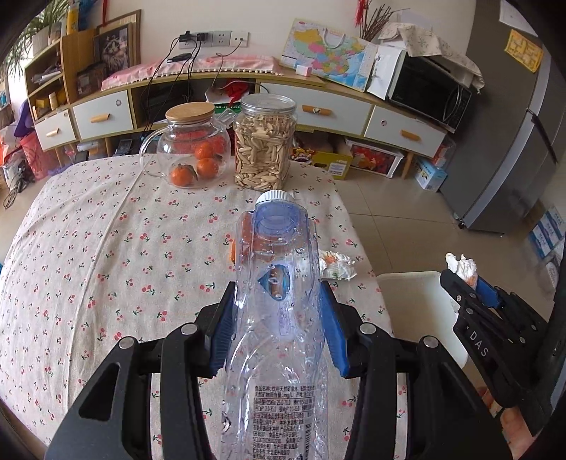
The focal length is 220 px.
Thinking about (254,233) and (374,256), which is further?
(374,256)

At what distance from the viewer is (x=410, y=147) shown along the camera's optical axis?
35.38 inches

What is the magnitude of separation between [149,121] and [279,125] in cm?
80.6

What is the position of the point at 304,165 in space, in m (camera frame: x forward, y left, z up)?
(0.436, -0.053, 0.144)

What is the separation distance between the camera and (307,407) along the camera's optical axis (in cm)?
6.7

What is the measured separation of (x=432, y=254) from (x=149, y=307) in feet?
3.21

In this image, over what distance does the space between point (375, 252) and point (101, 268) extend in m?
0.78

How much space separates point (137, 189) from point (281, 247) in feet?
1.15

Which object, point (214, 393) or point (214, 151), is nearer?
point (214, 393)

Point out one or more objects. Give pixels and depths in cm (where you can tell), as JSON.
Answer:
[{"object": "empty clear plastic bottle", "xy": [279, 283]}, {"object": "bin", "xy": [410, 294], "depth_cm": 42.2}]

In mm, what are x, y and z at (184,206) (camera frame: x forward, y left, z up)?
(325, 151, 45)

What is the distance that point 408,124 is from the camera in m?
0.79

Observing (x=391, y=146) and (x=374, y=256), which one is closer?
(x=374, y=256)

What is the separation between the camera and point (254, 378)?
0.07 m

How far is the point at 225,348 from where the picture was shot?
0.265 feet

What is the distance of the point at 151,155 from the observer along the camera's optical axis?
398mm

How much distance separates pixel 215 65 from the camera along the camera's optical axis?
623mm

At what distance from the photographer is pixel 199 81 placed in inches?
27.97
